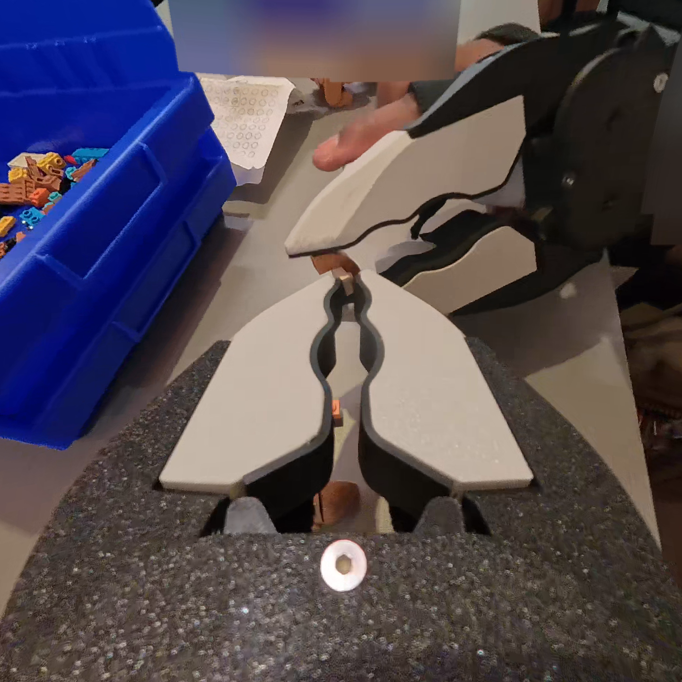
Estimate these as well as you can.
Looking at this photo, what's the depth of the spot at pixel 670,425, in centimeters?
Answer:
about 19.9 centimeters
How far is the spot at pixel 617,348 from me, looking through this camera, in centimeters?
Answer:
about 21.3 centimeters
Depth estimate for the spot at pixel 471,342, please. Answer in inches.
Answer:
about 3.7 inches
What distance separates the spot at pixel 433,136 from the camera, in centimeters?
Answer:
about 11.6 centimeters
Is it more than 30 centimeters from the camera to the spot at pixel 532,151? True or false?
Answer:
false
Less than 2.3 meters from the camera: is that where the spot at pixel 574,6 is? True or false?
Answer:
true
